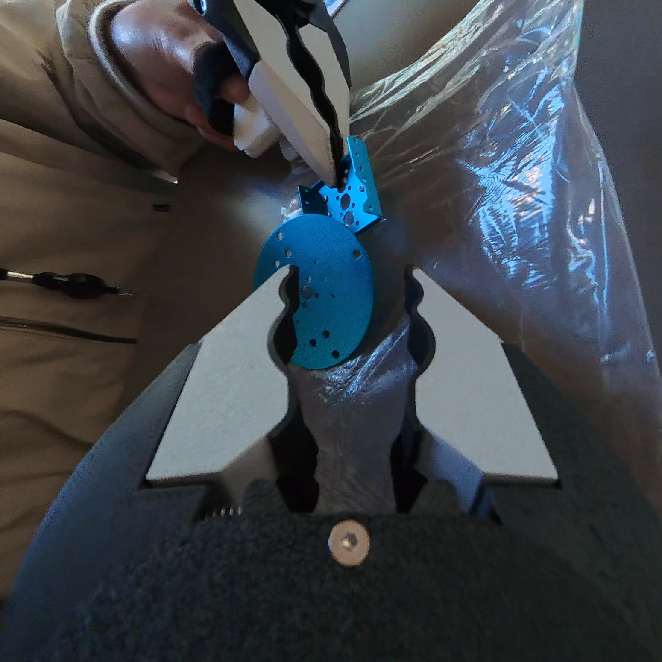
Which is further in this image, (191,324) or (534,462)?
(191,324)

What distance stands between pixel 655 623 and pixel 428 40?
0.253 metres

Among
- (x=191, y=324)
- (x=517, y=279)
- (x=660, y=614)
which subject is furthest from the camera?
(x=191, y=324)

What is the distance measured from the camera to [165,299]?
0.981 ft

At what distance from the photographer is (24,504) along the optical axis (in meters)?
0.264

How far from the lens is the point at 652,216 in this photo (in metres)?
0.107

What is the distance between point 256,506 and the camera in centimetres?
6.0

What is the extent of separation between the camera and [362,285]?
15.7 cm

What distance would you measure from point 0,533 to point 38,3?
451 millimetres

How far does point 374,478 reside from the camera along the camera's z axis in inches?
5.93

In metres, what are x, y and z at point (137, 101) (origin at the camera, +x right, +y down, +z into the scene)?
(-0.146, -0.176, 0.261)

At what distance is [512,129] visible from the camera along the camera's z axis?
0.144 metres

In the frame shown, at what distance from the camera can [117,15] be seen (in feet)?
0.732

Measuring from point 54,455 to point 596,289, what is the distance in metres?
0.352

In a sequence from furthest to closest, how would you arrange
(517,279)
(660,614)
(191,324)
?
1. (191,324)
2. (517,279)
3. (660,614)

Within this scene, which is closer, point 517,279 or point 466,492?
point 466,492

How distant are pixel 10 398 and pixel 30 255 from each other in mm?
113

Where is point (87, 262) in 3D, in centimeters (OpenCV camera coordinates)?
(-21.3, -6.3, 31.7)

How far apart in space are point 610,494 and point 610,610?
20mm

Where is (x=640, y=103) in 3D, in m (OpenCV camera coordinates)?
(0.117, -0.086, 0.115)

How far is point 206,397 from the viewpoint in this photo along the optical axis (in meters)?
0.081

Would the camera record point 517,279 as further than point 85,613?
Yes

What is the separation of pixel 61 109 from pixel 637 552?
1.549ft
